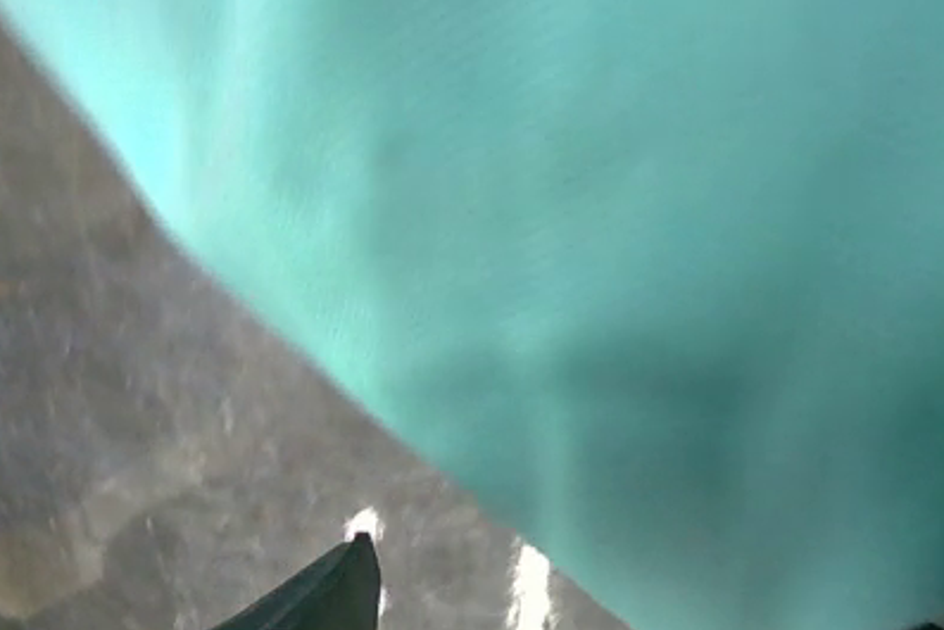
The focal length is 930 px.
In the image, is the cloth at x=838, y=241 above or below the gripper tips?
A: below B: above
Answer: B
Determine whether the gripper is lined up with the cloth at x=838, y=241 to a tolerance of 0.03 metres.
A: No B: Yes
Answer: A
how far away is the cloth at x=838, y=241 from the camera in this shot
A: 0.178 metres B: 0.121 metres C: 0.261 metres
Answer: B
